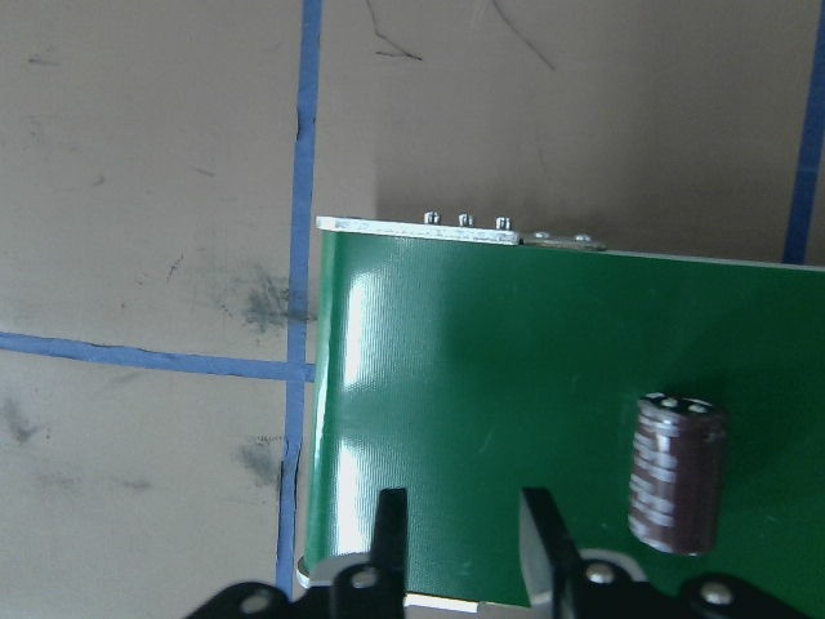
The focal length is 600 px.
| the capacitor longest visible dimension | 6 centimeters |
